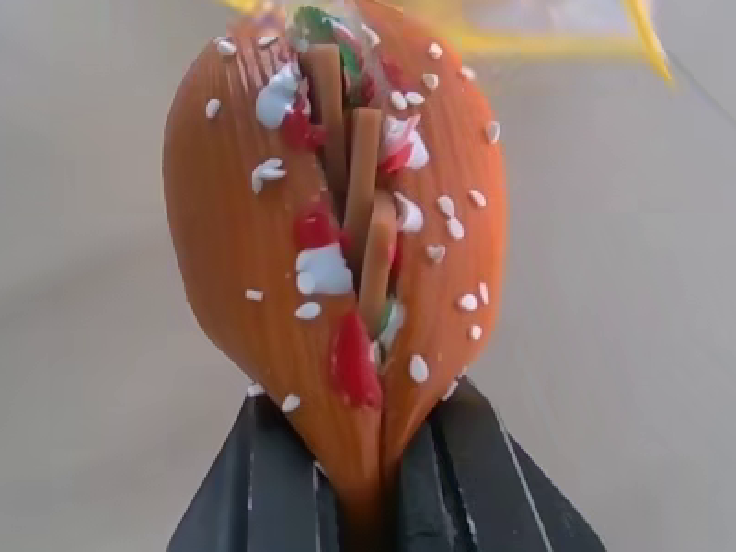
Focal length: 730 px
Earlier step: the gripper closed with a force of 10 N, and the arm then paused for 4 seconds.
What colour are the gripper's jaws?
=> The gripper's jaws are dark grey or black.
Depth to pixel (293,192), please. Answer in centimetres.
=> 7.8 cm.
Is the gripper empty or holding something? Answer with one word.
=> Holding
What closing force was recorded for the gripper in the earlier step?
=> 10 N
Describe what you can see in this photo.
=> A dark gripper is pinching a toy-like hot dog or filled bun, with its narrow end between the jaws. The item has brown strips, red and white blobs and a bit of green along its middle, and small white pieces dotted over its surface. Behind it is a plain greyish surface, with something yellow-edged at the top of the view.
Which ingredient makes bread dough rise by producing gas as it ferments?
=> Yeast
